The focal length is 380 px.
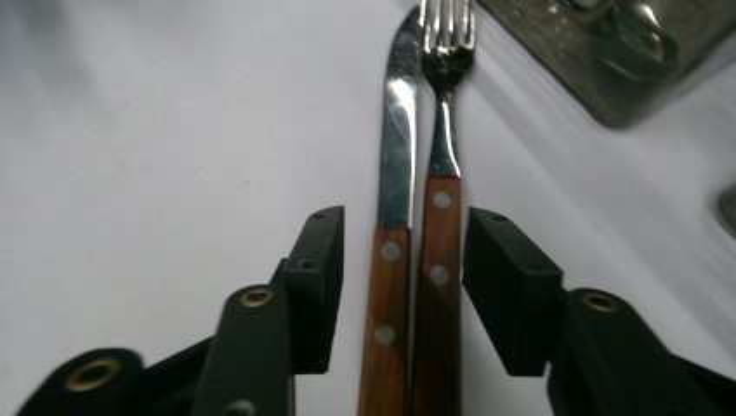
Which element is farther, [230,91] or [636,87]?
[230,91]

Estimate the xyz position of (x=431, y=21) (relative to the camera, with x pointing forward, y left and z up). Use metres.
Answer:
(0.165, -0.028, 0.083)

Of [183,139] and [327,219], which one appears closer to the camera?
[327,219]

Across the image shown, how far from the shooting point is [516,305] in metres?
0.072

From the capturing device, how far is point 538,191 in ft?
0.461

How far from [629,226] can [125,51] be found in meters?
0.233

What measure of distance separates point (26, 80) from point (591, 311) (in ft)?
0.819

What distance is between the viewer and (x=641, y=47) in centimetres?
11.7

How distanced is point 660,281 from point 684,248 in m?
0.016

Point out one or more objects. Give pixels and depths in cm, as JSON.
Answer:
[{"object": "knife", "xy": [394, 222], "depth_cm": 13.6}, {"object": "fork", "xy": [441, 203], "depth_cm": 13.3}]

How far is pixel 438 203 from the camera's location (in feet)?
0.442

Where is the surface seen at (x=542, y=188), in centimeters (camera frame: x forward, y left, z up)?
(14.1, -6.6, 0.8)

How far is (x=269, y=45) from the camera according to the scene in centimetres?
17.6

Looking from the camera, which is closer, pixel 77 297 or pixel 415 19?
pixel 77 297

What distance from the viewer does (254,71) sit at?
17.1 cm

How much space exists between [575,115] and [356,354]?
12.5cm

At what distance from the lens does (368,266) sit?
0.450 feet

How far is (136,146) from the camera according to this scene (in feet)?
0.538
